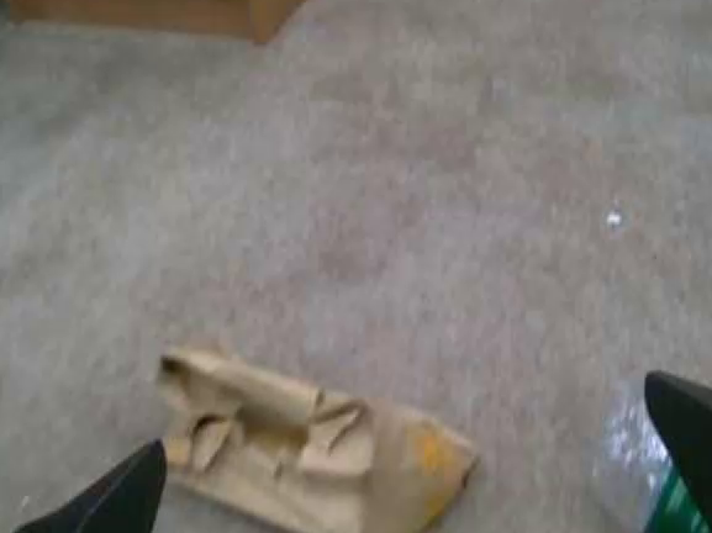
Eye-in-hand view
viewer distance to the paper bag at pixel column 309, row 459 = 30 cm
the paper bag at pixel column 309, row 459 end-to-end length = 16 cm
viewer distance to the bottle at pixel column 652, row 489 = 28 cm
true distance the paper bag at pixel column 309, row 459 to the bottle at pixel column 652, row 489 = 16 cm
